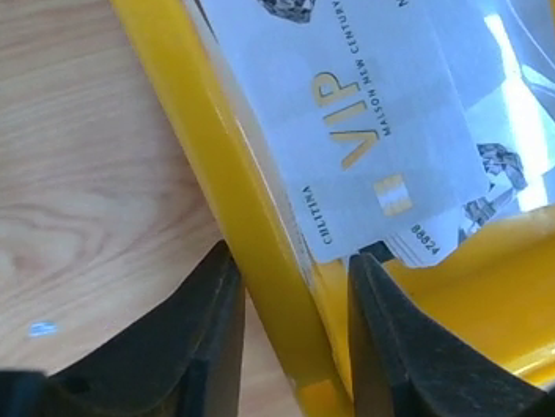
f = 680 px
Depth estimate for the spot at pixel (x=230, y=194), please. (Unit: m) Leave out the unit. 0.127
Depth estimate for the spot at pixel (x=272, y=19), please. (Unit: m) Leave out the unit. 0.171
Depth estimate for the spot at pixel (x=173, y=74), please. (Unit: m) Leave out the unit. 0.121
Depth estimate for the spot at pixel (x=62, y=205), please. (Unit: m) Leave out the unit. 0.196
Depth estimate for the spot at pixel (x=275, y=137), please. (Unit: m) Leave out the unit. 0.178
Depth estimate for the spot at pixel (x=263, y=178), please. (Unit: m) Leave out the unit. 0.130
